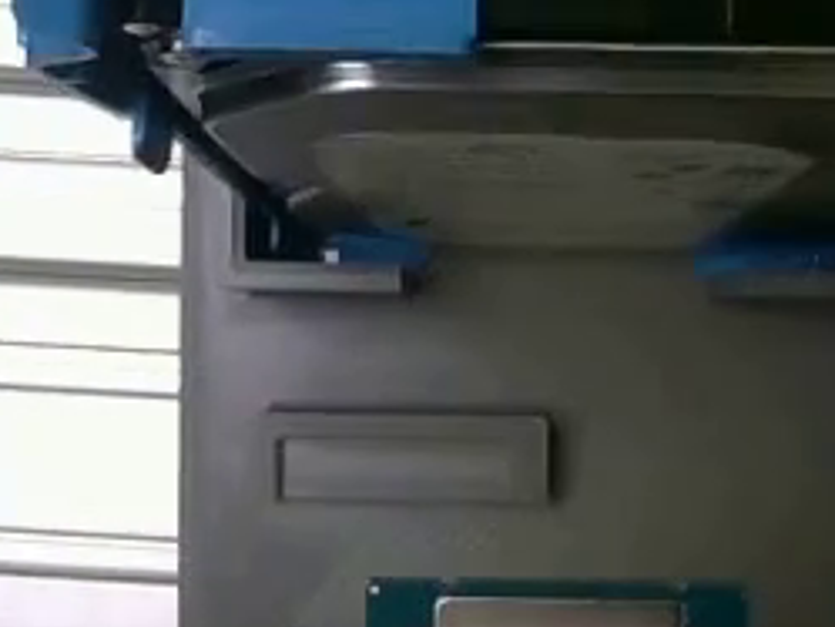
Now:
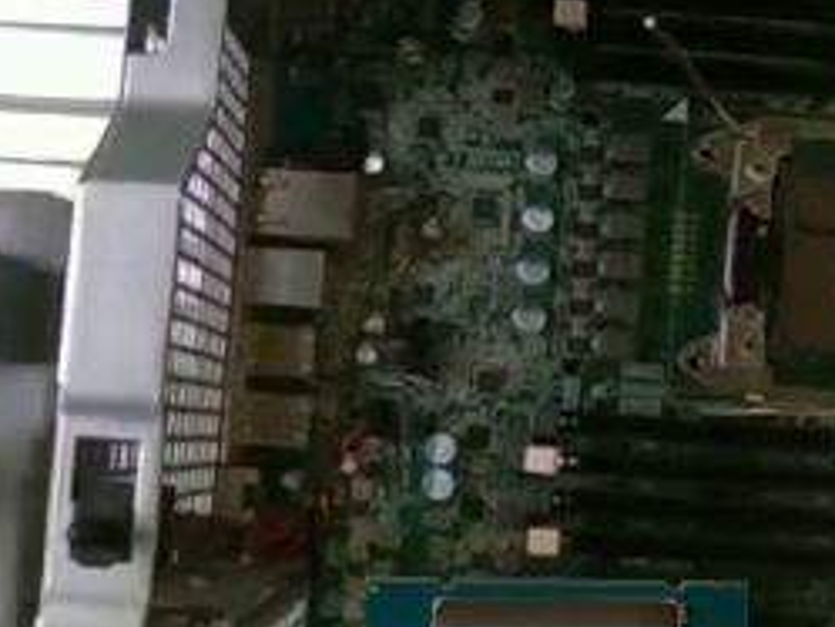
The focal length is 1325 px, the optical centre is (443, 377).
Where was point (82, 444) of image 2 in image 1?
out of view
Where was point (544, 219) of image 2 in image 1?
out of view
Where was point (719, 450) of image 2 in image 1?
out of view
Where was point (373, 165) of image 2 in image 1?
out of view
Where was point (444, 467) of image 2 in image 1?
out of view
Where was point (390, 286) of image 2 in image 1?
out of view
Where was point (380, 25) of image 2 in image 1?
out of view
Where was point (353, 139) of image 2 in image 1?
out of view
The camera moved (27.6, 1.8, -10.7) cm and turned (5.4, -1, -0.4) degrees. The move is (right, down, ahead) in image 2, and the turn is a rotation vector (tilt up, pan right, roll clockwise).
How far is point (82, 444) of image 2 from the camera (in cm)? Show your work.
Same point in image 1: out of view, so can't triangulate
Estimated depth ≈ 20.4 cm
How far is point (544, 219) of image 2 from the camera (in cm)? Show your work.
Same point in image 1: out of view, so can't triangulate
Estimated depth ≈ 34.6 cm
